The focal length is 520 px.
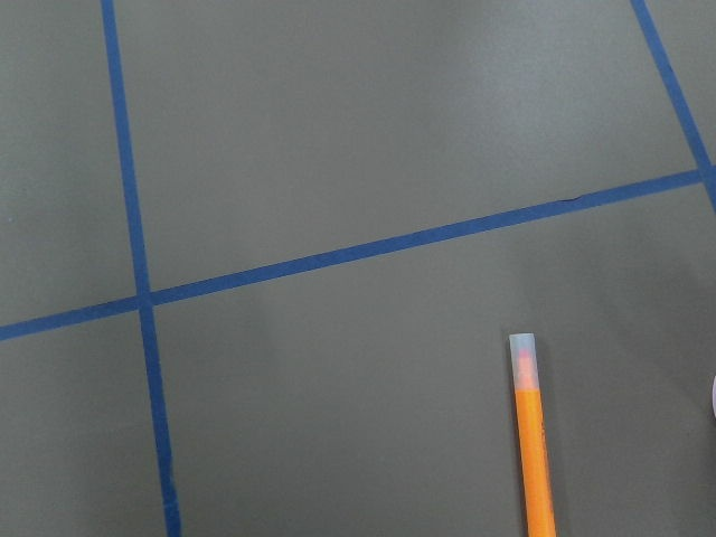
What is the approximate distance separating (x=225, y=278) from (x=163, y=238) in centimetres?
5.5

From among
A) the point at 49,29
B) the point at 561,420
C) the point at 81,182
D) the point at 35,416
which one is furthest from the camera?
the point at 49,29

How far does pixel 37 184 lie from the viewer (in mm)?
391

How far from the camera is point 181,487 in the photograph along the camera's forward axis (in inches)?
13.46

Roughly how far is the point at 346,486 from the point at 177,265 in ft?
0.63

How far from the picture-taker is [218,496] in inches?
13.36

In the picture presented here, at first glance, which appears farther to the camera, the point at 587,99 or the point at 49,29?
the point at 49,29

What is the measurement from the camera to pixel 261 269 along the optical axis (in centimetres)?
36.7

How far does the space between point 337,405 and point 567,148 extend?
24.1 cm

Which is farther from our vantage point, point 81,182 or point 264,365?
point 81,182

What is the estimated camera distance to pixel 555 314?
0.35 m

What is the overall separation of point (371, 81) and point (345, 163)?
0.07 metres

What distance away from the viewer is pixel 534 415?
32.5 cm

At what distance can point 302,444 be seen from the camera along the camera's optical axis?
342 millimetres

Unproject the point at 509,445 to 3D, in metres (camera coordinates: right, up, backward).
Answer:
(0.097, -0.112, -0.333)

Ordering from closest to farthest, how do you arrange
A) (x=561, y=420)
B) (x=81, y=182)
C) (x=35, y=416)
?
(x=561, y=420)
(x=35, y=416)
(x=81, y=182)

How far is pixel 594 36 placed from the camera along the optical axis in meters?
0.38

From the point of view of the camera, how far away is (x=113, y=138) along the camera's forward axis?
0.39 metres

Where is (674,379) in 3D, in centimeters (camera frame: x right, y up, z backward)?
(20.4, -7.0, -33.4)

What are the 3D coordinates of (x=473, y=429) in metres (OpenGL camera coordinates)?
(0.075, -0.103, -0.336)

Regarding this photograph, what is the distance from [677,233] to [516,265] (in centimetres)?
11.1

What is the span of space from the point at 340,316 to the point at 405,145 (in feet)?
0.43

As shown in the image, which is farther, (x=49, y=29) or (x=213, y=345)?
(x=49, y=29)
